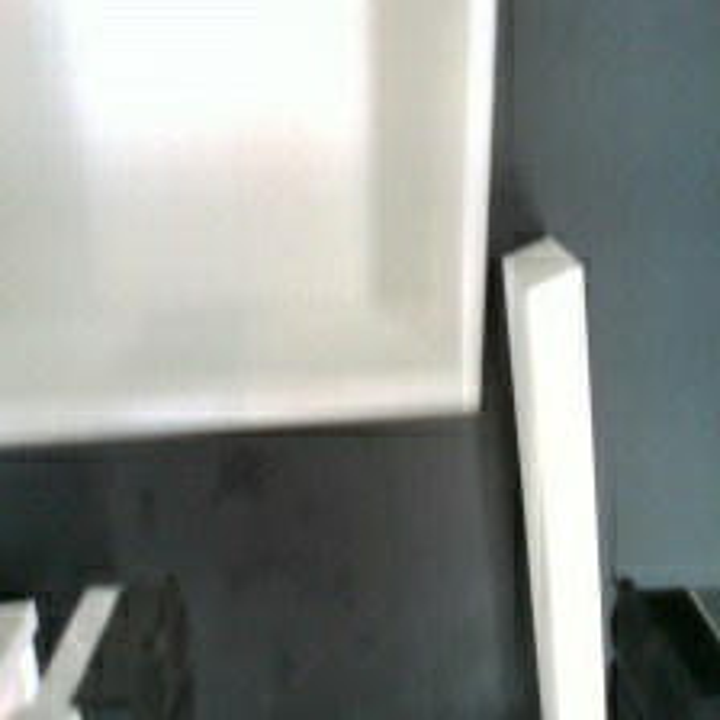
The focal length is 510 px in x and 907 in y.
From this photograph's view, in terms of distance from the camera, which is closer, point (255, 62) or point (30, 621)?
point (255, 62)

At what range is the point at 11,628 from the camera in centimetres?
22.7

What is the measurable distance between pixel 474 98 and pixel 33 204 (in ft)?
0.580

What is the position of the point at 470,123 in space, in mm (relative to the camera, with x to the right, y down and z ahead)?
(43, -53, 207)

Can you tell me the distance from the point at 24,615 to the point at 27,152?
117mm

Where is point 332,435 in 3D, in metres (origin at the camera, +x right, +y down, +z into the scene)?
(-0.015, 0.021, 0.228)

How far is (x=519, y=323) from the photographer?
0.668 feet

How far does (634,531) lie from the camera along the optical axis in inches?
9.73

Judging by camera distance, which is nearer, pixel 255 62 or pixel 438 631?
pixel 255 62

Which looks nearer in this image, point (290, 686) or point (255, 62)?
point (255, 62)

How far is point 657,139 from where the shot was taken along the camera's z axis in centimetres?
21.3

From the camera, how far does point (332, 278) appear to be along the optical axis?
21.5 centimetres

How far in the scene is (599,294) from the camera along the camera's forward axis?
22.3 centimetres

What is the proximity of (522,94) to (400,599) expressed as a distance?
5.53 inches

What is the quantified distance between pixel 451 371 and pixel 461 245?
0.032 meters

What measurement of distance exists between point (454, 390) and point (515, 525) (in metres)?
0.051

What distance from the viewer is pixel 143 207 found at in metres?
0.205

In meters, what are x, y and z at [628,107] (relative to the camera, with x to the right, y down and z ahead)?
(0.108, -0.057, 0.209)

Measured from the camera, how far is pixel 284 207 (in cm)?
20.8

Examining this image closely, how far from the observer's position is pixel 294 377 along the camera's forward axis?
8.75 inches

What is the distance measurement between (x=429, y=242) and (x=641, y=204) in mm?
91
